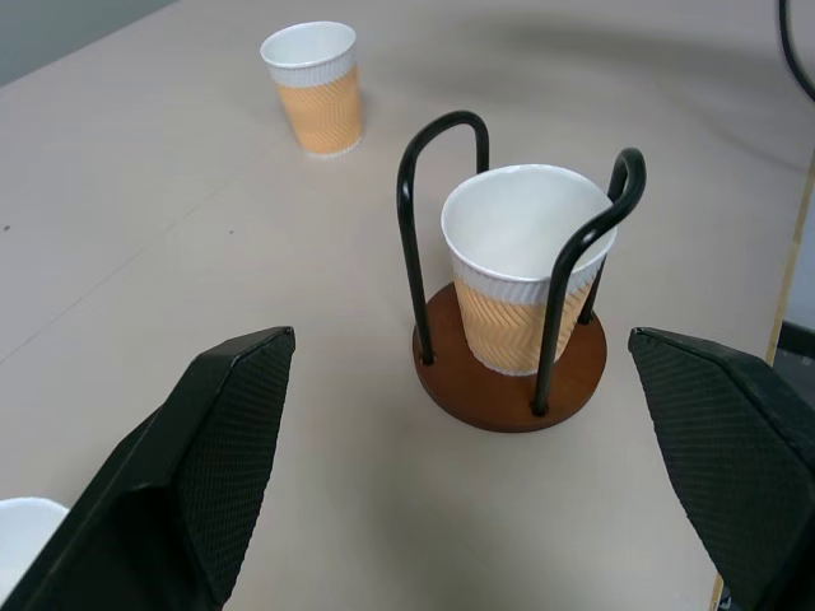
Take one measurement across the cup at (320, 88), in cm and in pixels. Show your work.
Physical span ≈ 6.1 cm
Endpoints: (278, 92), (358, 86)
Span in pixels = √((358 − 278)² + (92 − 86)²) = 80 px
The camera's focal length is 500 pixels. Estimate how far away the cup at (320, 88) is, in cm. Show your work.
Distance from the camera = focal length × physical span ÷ span in pixels = 500 × 6.1 ÷ 80 = 38.1 cm
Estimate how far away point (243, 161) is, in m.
0.43
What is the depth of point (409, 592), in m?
0.20
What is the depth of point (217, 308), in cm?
32.2
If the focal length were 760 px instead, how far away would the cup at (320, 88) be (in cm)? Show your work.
Distance from the camera = focal length × physical span ÷ span in pixels = 760 × 6.1 ÷ 80 = 58.0 cm
